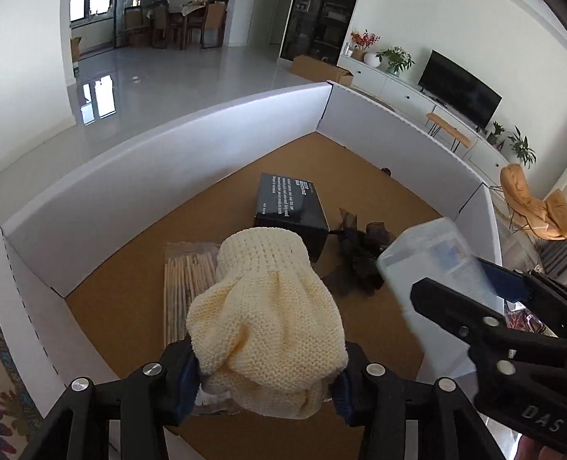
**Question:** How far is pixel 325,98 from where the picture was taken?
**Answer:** 367 millimetres

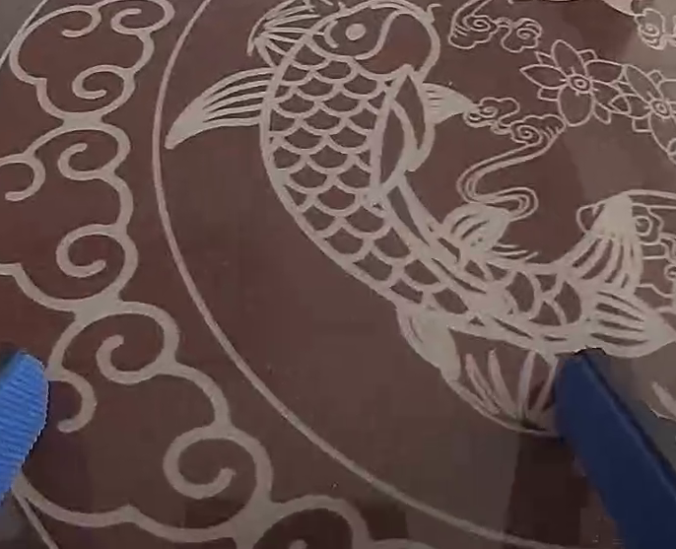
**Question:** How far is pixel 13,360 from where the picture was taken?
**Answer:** 94 millimetres

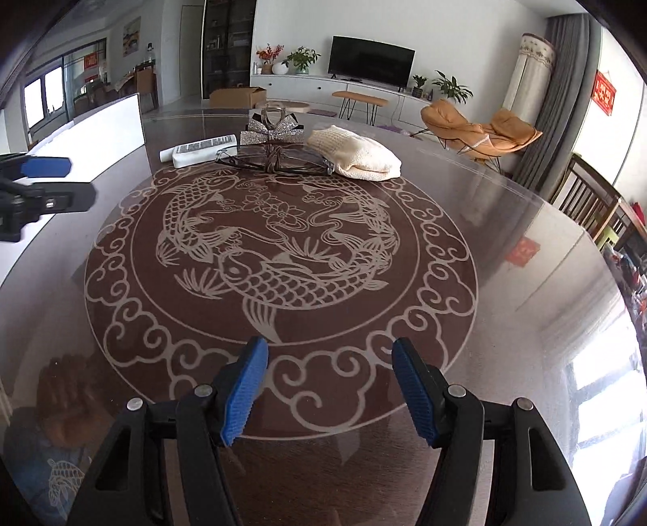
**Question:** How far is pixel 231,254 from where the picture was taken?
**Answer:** 171 millimetres

